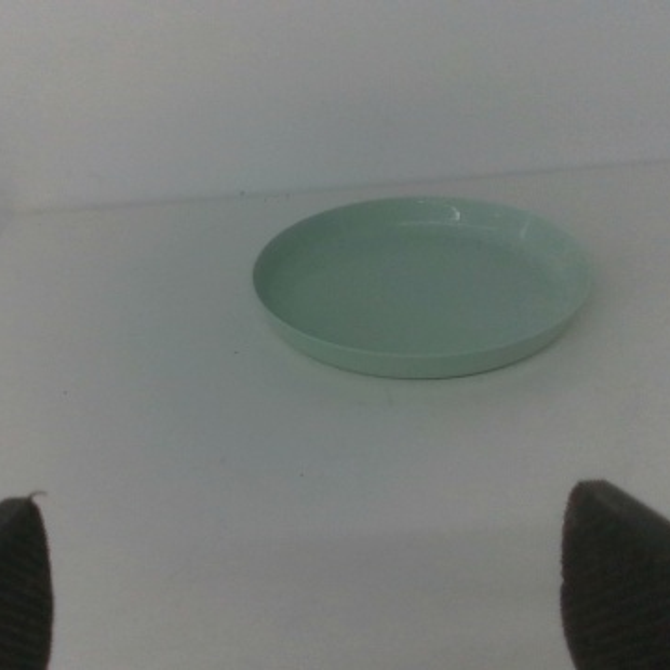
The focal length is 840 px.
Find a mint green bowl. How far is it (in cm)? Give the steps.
Location: (417, 287)
Edges: (255, 287), (589, 287)
Apparent size = 589 - 255 = 334 px
Physical size ≈ 18.0 cm
Distance = focal length * physical size / apparent size = 840 * 18.0 / 334 = 45.3 cm
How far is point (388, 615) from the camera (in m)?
0.292
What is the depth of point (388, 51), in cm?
57.2
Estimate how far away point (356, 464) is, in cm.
35.8
